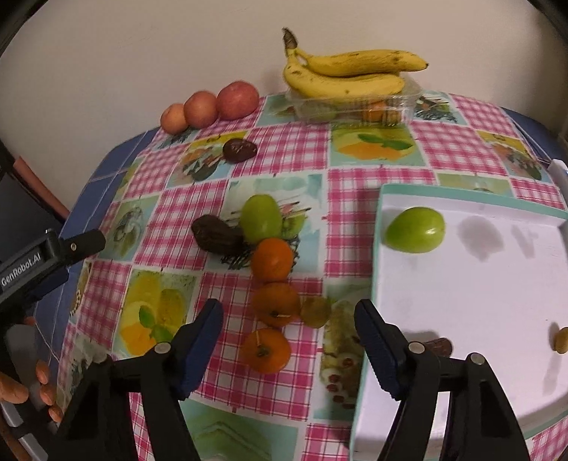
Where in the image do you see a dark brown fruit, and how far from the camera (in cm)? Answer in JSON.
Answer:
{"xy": [217, 234], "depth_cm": 21.2}

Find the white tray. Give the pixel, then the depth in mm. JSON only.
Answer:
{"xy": [377, 247], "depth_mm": 164}

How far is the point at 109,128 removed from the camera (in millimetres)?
500

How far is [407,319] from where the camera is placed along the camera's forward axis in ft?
0.488

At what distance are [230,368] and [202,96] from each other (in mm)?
427

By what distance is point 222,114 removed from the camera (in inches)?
14.41

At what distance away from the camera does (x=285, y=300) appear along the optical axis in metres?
0.158

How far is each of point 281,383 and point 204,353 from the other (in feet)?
0.340

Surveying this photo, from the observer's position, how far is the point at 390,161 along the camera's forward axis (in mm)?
230

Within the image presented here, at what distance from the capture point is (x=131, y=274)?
246 millimetres

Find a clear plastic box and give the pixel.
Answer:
[362,107]

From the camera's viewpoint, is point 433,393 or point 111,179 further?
point 111,179

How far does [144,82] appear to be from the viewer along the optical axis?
39.2cm

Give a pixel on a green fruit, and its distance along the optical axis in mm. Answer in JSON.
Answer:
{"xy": [260, 217], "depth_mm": 198}

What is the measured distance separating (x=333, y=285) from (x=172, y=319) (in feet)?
0.533

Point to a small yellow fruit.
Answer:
(563, 338)

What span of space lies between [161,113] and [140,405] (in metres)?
0.600

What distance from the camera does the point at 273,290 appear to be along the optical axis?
6.43 inches

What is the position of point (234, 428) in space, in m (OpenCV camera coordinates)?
(-0.042, 0.161, 0.132)

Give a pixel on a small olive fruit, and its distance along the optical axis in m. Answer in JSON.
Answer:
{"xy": [315, 312], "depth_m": 0.155}

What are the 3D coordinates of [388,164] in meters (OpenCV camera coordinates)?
(0.115, -0.074, 0.228)

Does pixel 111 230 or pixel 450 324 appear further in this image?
pixel 111 230

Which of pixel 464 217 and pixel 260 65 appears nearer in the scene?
pixel 464 217
